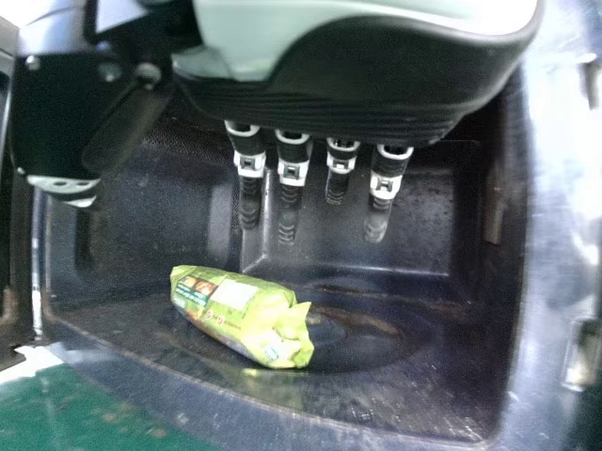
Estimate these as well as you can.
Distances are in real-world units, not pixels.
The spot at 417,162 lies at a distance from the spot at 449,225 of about 0.086 meters.
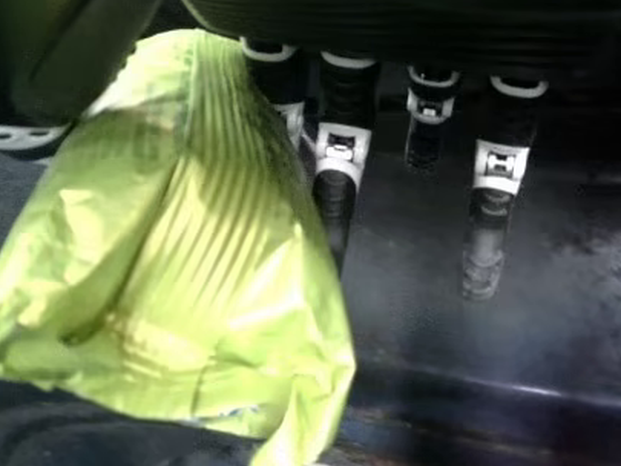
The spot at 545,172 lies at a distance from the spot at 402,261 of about 0.099 meters.
